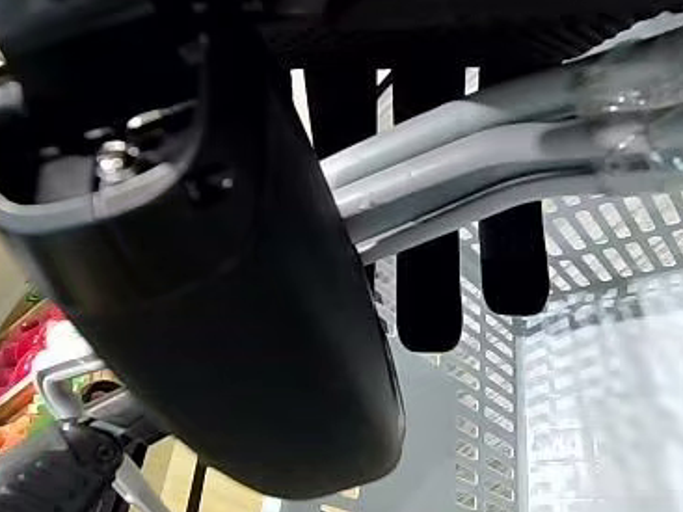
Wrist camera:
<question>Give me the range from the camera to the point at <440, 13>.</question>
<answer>Roughly 6.1cm</answer>
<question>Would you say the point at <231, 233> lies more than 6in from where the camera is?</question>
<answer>Nope</answer>
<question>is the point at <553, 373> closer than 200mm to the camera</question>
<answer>Nope</answer>
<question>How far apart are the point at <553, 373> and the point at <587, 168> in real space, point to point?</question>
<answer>Roughly 32.1cm</answer>
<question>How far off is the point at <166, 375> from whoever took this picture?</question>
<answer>Roughly 6.8cm</answer>
